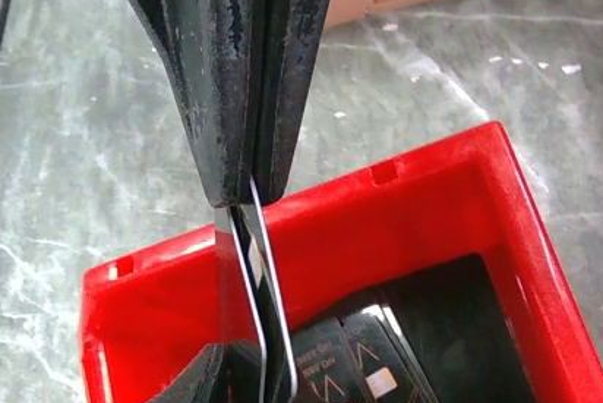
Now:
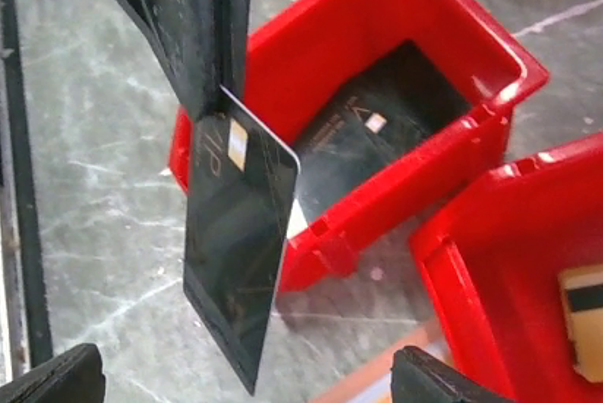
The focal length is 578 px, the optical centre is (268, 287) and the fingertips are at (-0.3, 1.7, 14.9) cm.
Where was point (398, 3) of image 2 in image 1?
[468, 217]
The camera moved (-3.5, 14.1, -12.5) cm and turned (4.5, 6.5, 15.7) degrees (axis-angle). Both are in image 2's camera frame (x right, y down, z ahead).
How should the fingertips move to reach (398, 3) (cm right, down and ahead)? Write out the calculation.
Match in image 1: (468, 217)
Lens distortion: small
Corrected for the turn = (468, 217) rotated by (-4.5, -6.5, -15.7) degrees = (377, 223)
Shift in y = 223 - 3 = 220 px
Pixels from centre = 223 - 287 = -64 px
Depth = (focal length * move down - pixels from centre * move ahead) / shift = (578 * 14.1 - (-64) * (-12.5)) / 220 = (8149.8 - 800) / 220 = 7349.8 / 220 = 33.4 cm
Right of the camera ~ 7.6 cm
Down from the camera ~ -16.6 cm
From the fingertips = (right, down, depth) - fingertips = (7.6, -16.6, 33.4) - (-0.3, 1.7, 14.9) = (7.9, -18.3, 18.5) cm
Between the fingers? no
